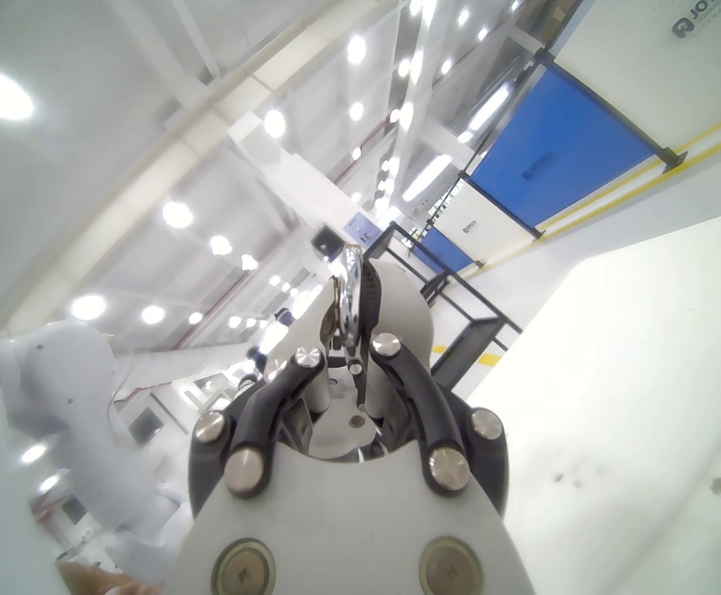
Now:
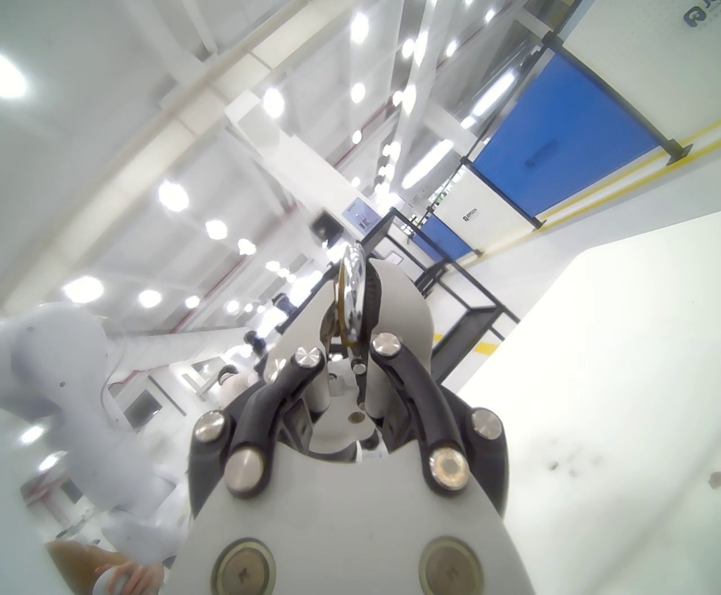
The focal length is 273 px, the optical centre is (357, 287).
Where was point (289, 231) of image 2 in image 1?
[291, 247]
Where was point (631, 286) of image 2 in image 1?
[629, 294]
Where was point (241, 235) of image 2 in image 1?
[244, 251]
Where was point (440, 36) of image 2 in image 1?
[435, 55]
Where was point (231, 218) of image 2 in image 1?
[234, 235]
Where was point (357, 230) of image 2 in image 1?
[358, 244]
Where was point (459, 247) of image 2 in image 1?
[460, 258]
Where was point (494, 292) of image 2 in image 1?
[496, 303]
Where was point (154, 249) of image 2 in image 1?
[158, 266]
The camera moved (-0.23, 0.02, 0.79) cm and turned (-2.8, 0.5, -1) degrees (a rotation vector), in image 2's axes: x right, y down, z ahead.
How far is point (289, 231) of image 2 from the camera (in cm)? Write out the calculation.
Same point in image 1: (291, 247)
Lens distortion: small
Corrected for the turn = (291, 247) rotated by (2.8, -0.5, 1) degrees = (289, 232)
Parallax in y = 232 - 231 = 1 px, too small to triangulate
Depth: about 569.9 cm
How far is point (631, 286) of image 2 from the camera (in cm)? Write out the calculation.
Same point in image 1: (629, 294)
Lens distortion: too large to triangulate
Depth: about 38.0 cm
